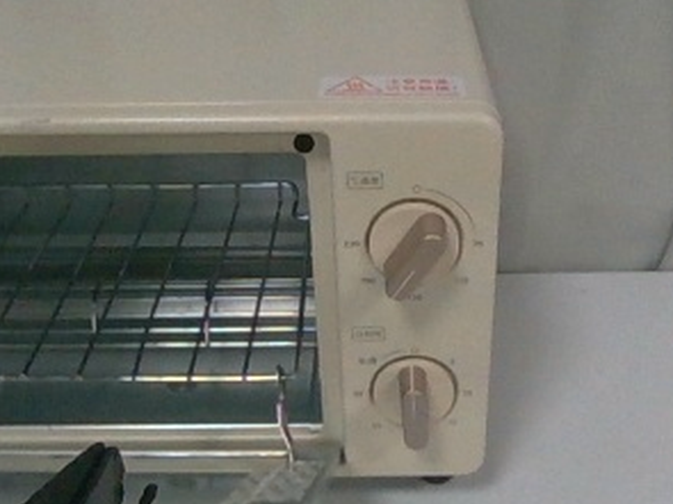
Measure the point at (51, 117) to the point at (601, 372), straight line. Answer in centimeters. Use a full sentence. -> Between the point at (51, 117) and the point at (601, 372), the distance is 33.9cm.
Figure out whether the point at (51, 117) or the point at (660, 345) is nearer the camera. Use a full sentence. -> Between the point at (660, 345) and the point at (51, 117), the lens is nearest to the point at (51, 117).
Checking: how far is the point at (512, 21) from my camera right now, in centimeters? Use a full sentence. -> From the viewpoint of this photo, the point at (512, 21) is 49.7cm away.
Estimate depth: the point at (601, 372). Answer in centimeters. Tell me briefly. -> The camera is separated from the point at (601, 372) by 51.9cm.
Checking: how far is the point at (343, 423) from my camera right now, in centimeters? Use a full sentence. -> Relative to the camera, the point at (343, 423) sits at a depth of 39.8cm.
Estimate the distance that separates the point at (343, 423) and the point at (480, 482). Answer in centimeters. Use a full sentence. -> Measured point to point, the point at (343, 423) and the point at (480, 482) are 9.4cm apart.
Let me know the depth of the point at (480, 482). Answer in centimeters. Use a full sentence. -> The camera sees the point at (480, 482) at a depth of 44.9cm.
